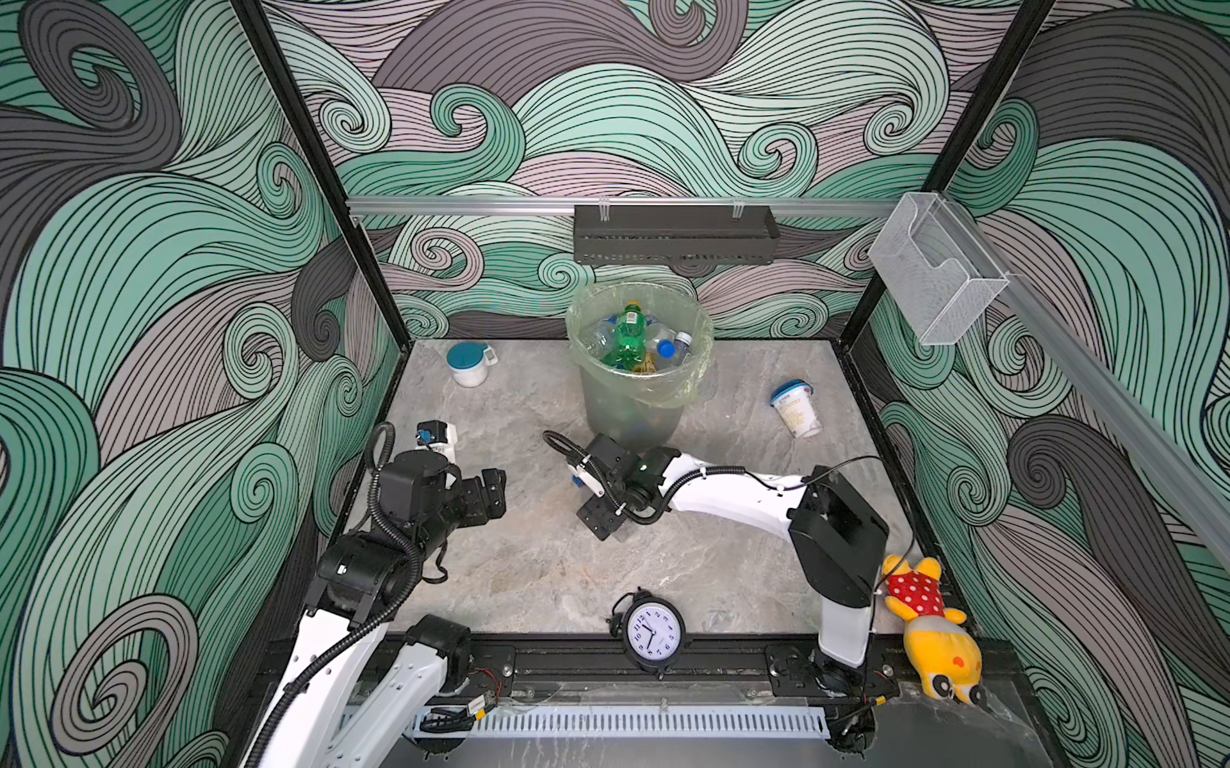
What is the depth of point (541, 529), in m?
0.909
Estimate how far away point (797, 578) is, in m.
0.849
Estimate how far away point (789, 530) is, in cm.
46.9
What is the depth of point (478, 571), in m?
0.857
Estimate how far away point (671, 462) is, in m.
0.625
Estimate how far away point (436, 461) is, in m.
0.518
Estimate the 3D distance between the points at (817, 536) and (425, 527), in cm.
41.5
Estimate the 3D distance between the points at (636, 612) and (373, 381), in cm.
80.5
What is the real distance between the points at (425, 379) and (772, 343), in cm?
90.1
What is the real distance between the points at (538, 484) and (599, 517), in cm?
24.2
